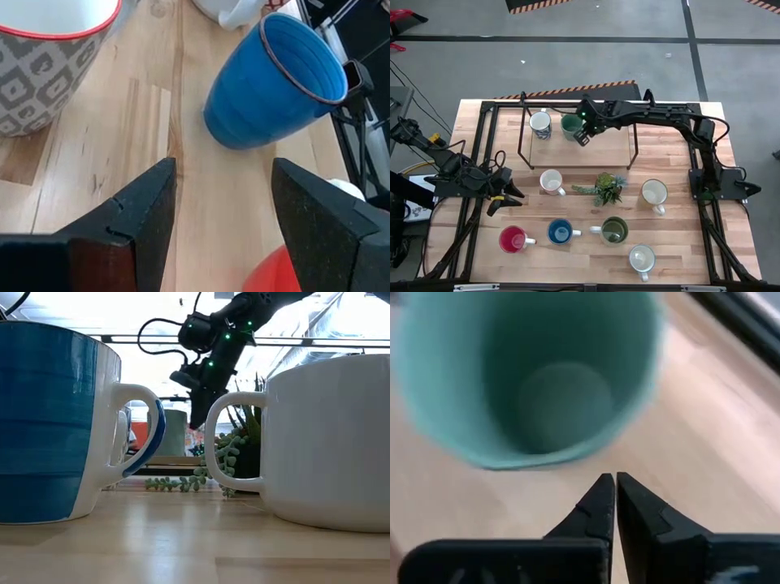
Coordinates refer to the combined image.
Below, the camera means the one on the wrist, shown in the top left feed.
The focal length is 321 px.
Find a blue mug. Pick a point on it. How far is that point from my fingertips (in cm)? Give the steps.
Where the fingertips would meet: at (229, 173), depth ~ 11.0 cm
Blue mug: at (278, 85), depth ~ 21.6 cm
Ahead = object depth - fingertip depth = 21.6 - 11.0 = 10.6 cm
Right of the fingertips ~ 4.3 cm
Down from the fingertips ~ -4.1 cm
Straight-line distance = sqrt(ahead**2 + right**2 + down**2) = sqrt(10.6**2 + 4.3**2 + (-4.1)**2) = 12.2 cm
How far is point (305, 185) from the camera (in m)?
0.083
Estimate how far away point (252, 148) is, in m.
0.289
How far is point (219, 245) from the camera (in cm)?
23.8
